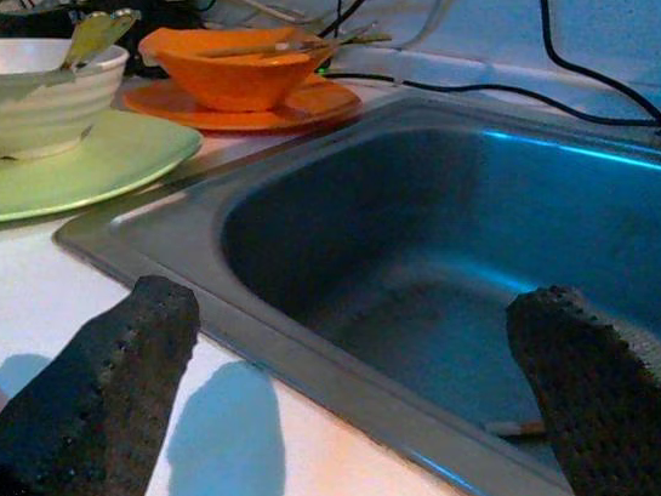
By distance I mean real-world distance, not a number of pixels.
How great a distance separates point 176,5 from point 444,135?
1.574ft

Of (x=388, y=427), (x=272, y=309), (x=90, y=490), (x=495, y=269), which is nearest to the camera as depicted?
(x=90, y=490)

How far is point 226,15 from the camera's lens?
0.720 m

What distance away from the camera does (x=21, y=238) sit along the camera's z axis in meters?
0.256

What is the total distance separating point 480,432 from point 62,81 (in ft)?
0.986

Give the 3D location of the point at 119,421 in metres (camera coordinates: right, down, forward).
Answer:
(-0.029, 0.024, 0.066)

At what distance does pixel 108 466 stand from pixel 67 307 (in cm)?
16.8

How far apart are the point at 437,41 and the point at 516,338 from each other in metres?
0.526

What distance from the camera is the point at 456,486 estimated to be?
141 mm

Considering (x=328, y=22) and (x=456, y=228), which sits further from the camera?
(x=328, y=22)

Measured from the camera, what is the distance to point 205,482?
0.142 m

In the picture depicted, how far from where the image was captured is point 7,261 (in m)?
0.237

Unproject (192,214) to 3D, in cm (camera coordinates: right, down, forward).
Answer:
(-8.1, -2.0, 28.5)

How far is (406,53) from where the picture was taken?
577mm

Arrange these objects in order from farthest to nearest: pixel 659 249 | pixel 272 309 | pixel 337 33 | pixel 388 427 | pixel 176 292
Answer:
1. pixel 337 33
2. pixel 659 249
3. pixel 272 309
4. pixel 388 427
5. pixel 176 292

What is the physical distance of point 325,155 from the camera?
391 millimetres

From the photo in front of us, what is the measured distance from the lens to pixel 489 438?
158mm

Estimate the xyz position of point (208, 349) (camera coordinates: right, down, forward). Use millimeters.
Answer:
(-48, 40, 188)

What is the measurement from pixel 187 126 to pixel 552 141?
319 mm

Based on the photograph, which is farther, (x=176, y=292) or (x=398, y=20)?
(x=398, y=20)

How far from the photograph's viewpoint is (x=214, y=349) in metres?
0.188

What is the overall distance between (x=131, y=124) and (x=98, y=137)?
30 mm

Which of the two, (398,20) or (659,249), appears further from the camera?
(398,20)
